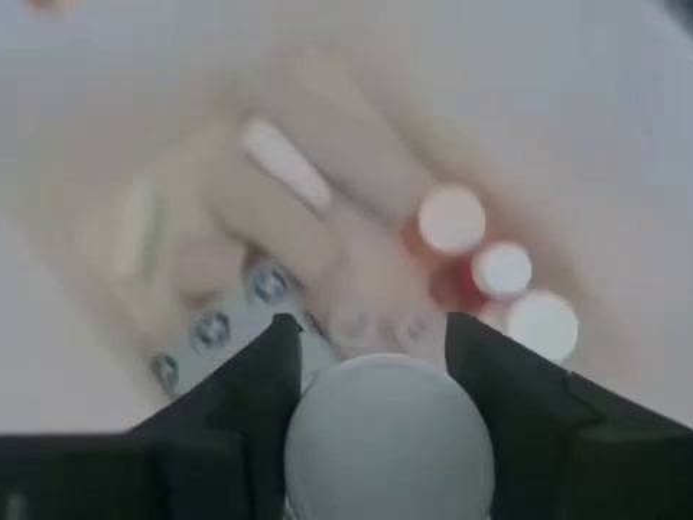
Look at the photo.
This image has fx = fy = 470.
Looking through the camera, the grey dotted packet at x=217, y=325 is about 31.9 cm away.
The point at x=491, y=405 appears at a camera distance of 6.8 cm.
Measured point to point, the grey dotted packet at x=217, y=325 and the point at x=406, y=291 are 14.9 cm apart.
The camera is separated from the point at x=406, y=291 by 37.6 cm.
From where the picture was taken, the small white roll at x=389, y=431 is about 7.9 cm away.
